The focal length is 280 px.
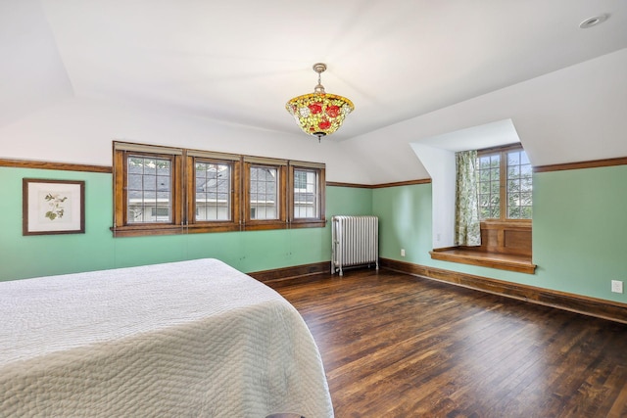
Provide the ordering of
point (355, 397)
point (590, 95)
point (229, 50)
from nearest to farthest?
point (355, 397), point (229, 50), point (590, 95)

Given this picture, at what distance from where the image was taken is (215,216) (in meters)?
3.92

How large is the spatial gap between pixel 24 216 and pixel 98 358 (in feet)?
9.29

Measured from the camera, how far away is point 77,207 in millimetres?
3018

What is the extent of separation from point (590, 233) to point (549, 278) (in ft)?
2.16

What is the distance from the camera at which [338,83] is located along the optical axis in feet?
8.73

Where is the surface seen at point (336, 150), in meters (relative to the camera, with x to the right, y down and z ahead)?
(0.41, -1.06, 5.01)

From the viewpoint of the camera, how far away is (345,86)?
273 cm

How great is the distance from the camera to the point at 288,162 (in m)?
4.47

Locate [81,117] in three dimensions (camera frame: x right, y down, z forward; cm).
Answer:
(-250, -98, 301)

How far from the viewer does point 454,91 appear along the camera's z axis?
2818 mm

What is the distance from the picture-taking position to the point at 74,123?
2.98 m

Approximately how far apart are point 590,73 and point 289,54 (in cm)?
252

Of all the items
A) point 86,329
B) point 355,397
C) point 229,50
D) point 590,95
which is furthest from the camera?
point 590,95

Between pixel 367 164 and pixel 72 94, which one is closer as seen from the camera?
pixel 72 94

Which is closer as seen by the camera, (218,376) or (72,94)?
(218,376)

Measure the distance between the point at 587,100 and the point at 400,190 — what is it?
2.75 m

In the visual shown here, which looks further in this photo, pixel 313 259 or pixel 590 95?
pixel 313 259

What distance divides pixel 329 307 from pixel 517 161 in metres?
3.48

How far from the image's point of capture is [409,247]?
485cm

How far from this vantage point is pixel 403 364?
2047 millimetres

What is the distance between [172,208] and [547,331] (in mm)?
4243

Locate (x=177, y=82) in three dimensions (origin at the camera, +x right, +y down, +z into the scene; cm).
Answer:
(-129, -120, 264)
